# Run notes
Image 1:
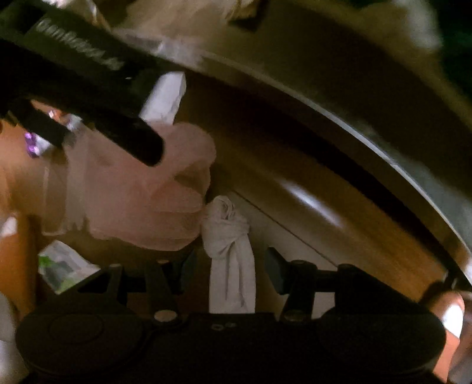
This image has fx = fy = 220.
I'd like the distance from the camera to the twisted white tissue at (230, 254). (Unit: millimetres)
211 mm

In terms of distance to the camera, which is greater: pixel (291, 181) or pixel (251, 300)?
pixel (291, 181)

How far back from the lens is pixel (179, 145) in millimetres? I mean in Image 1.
158 mm

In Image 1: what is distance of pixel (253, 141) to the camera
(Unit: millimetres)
243 mm

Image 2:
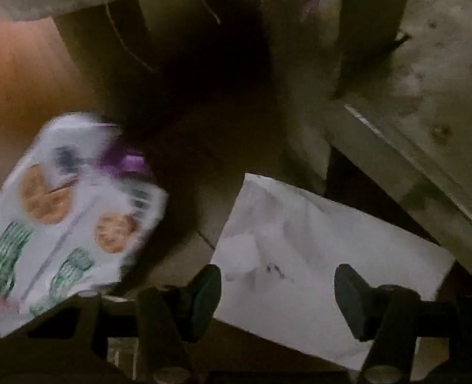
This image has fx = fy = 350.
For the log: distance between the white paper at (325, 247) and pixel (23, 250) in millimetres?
172 mm

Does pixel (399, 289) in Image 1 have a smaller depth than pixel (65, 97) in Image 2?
yes

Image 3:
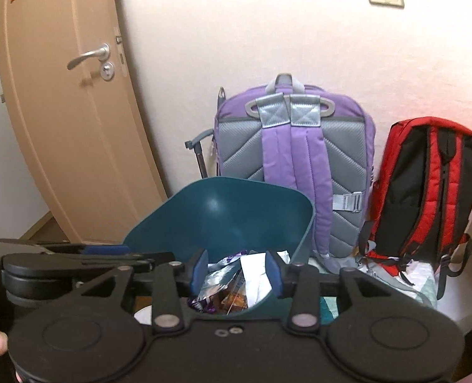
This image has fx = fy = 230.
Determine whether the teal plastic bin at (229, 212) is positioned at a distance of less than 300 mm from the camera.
no

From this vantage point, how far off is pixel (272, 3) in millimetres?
395 mm

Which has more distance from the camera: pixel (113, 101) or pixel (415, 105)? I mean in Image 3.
pixel (113, 101)

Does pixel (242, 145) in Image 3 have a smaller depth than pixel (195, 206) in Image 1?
no

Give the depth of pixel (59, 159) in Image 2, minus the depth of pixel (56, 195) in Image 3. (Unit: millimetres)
-686 mm

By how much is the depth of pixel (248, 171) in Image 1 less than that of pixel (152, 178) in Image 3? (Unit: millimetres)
486 mm

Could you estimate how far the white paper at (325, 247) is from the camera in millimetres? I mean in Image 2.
176 mm

